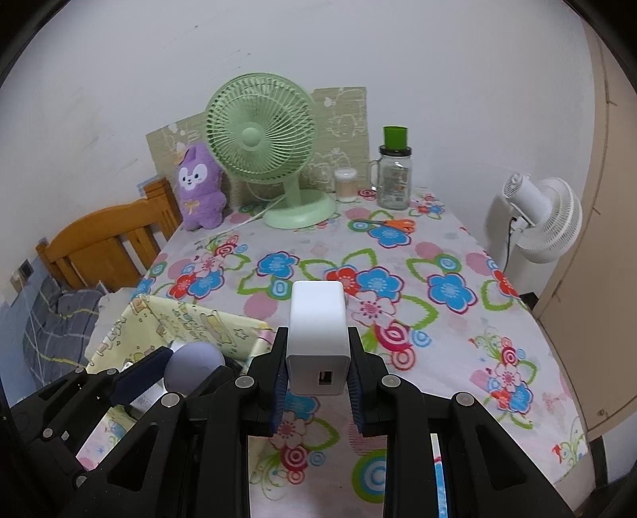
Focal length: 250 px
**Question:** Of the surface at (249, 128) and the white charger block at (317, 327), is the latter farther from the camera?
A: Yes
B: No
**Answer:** B

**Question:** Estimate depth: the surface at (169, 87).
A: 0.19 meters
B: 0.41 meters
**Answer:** B

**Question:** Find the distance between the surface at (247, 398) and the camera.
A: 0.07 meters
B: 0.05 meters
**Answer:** A

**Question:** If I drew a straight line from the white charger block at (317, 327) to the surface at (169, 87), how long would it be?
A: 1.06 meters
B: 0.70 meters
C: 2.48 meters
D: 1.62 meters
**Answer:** B

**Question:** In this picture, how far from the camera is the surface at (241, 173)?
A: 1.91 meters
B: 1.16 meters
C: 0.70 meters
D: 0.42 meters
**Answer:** D

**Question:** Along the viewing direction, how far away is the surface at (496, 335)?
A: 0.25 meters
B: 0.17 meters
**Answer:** A

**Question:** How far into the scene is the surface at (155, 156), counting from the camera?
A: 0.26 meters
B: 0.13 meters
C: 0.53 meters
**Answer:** C

